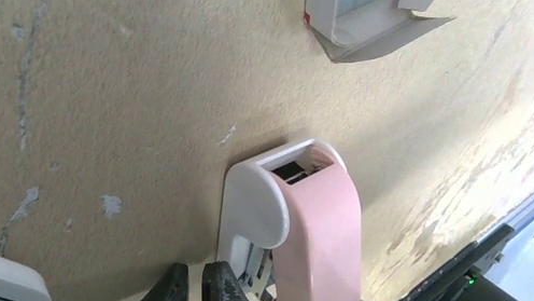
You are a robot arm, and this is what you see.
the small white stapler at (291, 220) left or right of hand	right
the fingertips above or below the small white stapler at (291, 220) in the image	below
